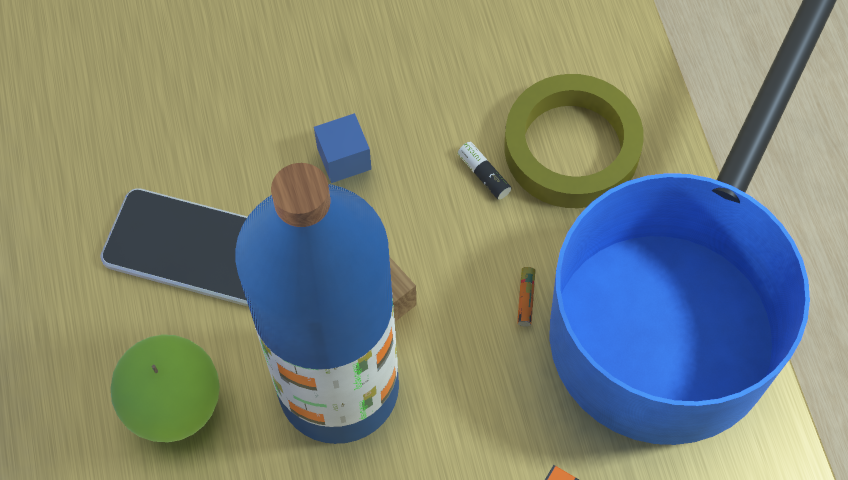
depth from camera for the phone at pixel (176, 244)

It's roughly 1049 mm from the lens.

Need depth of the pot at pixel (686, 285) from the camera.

Somewhere near 1035 mm.

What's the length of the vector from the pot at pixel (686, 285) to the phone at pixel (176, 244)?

Roughly 383 mm.

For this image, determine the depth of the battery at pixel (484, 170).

Close to 1066 mm.

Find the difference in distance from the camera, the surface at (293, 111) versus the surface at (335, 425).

Estimated 155 mm.

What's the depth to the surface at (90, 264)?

I'd estimate 1051 mm.

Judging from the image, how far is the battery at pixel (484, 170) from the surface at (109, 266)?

About 292 mm.

